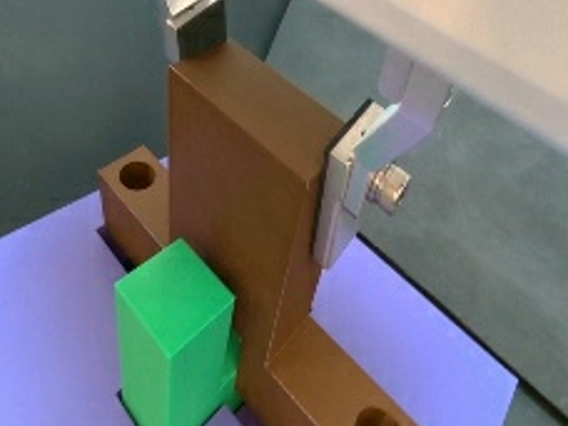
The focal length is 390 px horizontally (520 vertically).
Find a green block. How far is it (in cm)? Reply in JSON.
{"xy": [173, 312], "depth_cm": 13.0}
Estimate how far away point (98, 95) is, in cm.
30.1
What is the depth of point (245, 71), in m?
0.133
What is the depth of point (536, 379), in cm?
27.3
